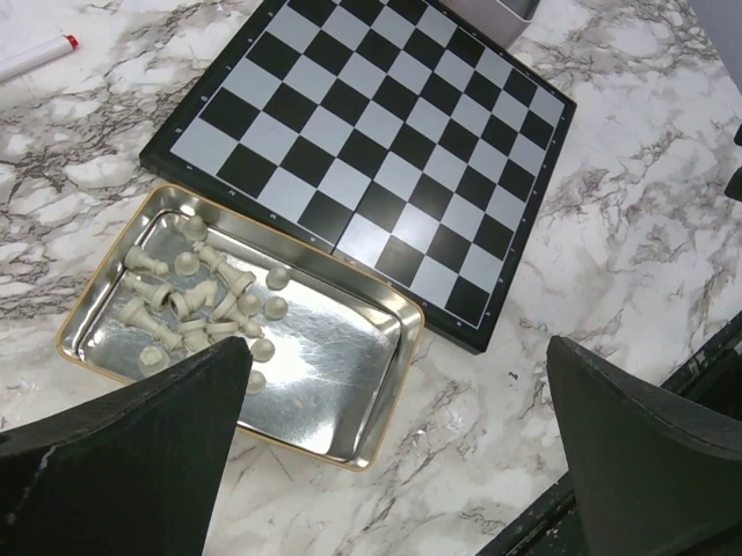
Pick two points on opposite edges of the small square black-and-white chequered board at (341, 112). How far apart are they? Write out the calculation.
True span ≈ 28.2 cm
Edge pixels: (226, 47), (534, 221)
Span in pixels = √((534 - 226)² + (221 - 47)²) = 354 px
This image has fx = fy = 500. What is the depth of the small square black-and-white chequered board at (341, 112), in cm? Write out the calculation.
Distance = focal length × true span / span in pixels = 500 × 28.2 / 354 = 39.8 cm
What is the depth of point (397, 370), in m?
0.36
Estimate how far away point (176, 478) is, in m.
0.10
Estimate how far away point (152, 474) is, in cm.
9.4
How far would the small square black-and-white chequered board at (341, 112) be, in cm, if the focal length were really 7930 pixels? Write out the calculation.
Distance = focal length × true span / span in pixels = 7930 × 28.2 / 354 = 631.7 cm
